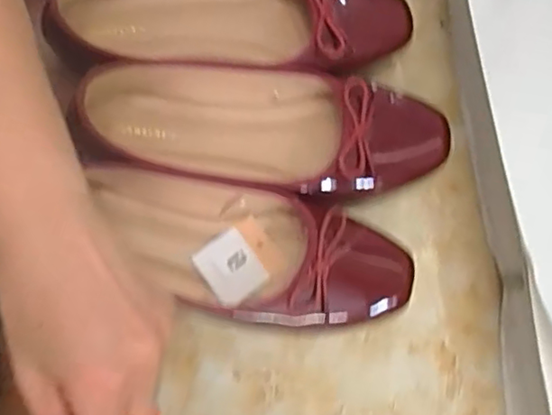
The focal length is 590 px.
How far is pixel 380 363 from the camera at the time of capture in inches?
16.03

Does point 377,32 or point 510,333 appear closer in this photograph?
point 510,333

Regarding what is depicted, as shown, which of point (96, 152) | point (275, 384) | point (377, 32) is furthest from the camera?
point (377, 32)

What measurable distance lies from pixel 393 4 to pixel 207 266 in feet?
0.777

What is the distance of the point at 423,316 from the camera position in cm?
41.6

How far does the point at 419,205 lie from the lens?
42.2cm

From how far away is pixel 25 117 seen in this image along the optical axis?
288 millimetres

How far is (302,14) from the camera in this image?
0.443 m

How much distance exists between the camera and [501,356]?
0.410m

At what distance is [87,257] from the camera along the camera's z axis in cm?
27.6

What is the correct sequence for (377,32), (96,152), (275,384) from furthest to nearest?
(377,32), (275,384), (96,152)

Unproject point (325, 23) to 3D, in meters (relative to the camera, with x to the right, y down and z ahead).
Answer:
(0.035, -0.130, 0.418)

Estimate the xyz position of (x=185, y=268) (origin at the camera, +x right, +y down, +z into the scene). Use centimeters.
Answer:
(-6.1, 4.1, 39.9)

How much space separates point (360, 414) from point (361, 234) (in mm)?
122

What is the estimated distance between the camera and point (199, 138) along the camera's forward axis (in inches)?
16.40

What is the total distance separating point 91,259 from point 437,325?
0.251 m

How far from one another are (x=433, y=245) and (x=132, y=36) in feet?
0.879

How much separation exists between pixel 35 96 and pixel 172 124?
12.5 centimetres

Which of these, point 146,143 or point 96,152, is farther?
point 146,143

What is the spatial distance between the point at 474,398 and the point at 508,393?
0.072 feet

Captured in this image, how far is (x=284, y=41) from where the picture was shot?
0.445 m

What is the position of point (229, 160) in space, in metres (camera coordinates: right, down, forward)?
(-0.033, -0.034, 0.419)

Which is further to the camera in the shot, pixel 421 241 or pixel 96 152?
pixel 421 241
